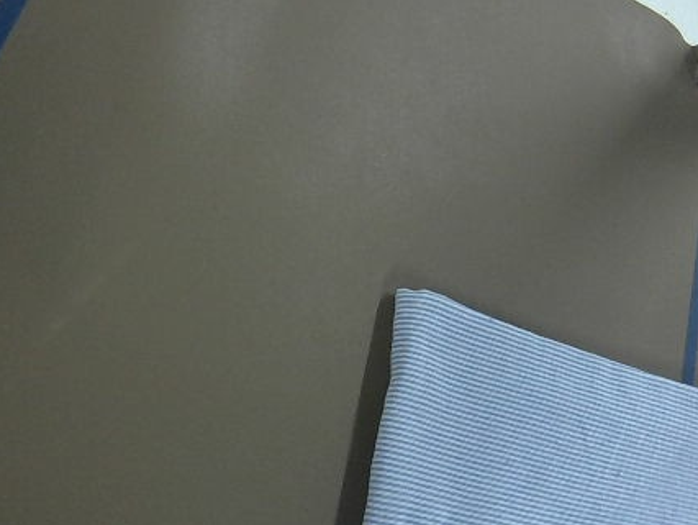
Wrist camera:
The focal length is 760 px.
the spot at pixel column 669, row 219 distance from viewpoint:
463 mm
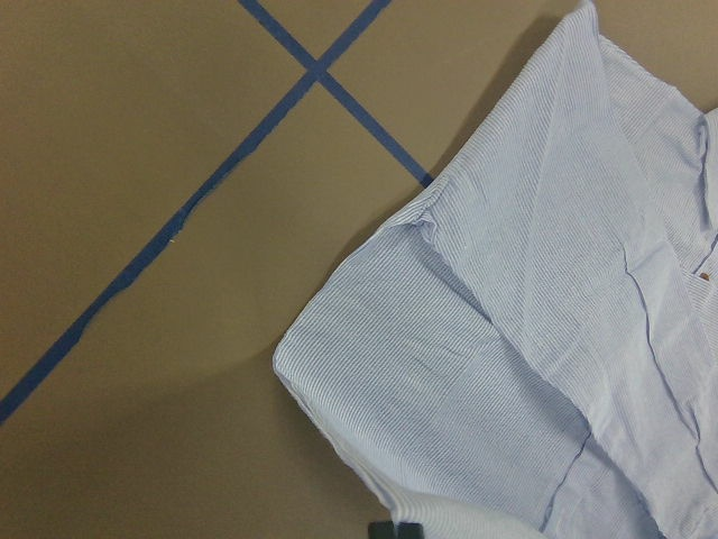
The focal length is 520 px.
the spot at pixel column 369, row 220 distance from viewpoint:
383 mm
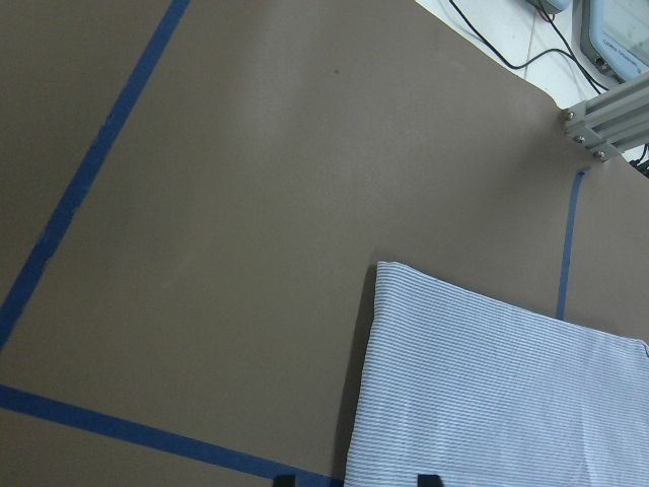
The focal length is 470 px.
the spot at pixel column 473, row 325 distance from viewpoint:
377 mm
